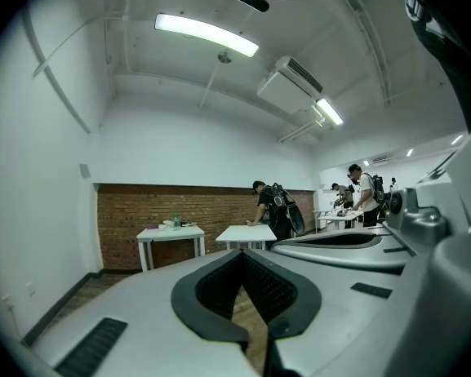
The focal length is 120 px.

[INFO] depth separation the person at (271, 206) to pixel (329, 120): 0.72 m.
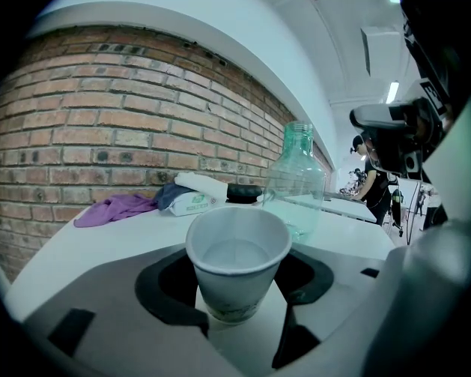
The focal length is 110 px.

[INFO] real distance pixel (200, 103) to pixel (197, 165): 0.24 m.
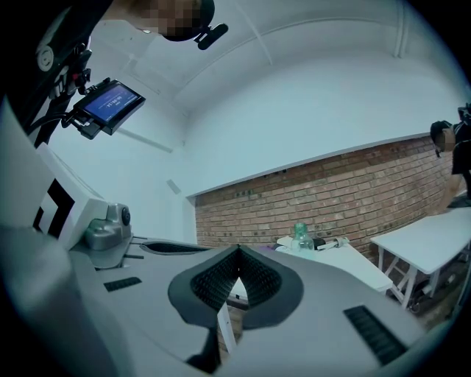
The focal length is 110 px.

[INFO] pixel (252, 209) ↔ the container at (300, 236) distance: 0.55 m.
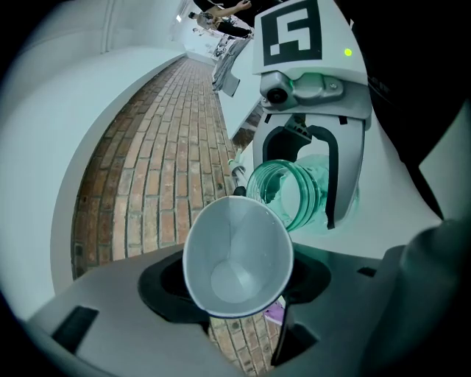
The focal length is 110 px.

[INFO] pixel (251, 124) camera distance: 0.62 m.
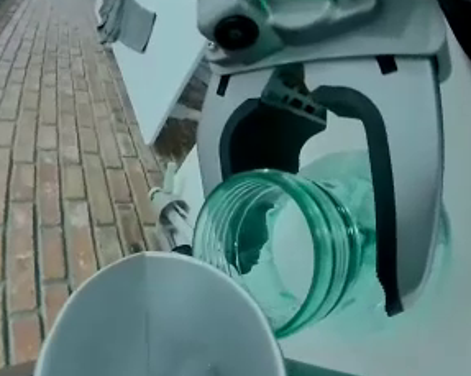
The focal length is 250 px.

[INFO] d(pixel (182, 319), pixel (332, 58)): 0.12 m.
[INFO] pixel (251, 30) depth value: 0.09 m.
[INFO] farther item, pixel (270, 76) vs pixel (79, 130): Pixel (79, 130).
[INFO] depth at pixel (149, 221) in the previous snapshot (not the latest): 0.32 m.
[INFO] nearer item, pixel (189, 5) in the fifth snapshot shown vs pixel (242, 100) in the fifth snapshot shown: Pixel (242, 100) in the fifth snapshot shown.
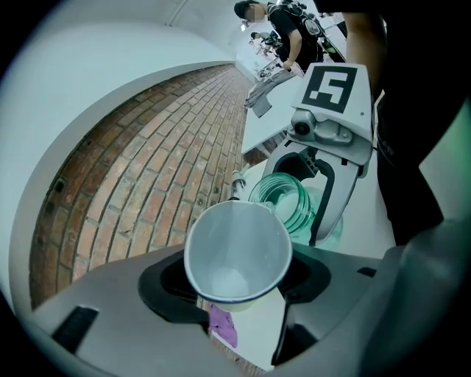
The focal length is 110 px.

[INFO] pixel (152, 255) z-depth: 0.06 m.
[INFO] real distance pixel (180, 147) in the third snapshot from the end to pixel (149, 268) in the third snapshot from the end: 0.56 m.
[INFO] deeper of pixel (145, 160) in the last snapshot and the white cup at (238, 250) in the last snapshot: Pixel (145, 160) in the last snapshot.
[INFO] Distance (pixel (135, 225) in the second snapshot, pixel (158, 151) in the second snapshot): 0.23 m.
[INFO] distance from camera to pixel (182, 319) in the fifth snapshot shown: 0.10 m.
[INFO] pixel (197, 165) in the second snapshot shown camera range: 0.39 m.
